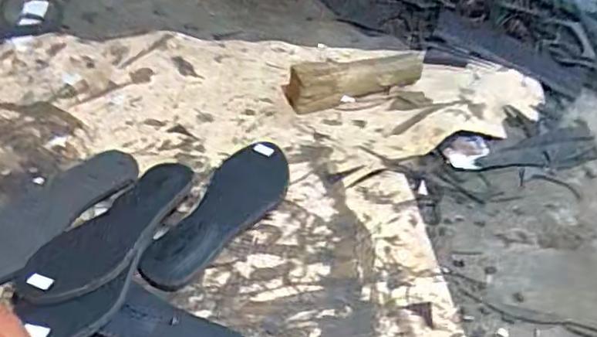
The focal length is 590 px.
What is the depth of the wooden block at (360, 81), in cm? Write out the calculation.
Edges: (283, 93), (423, 62)
Actual span ≈ 21.9 cm
Span in the image = √((423 − 283)² + (93 − 62)²) = 143 px
Depth = focal length × actual span / span in the image = 590 × 21.9 / 143 = 90.4 cm
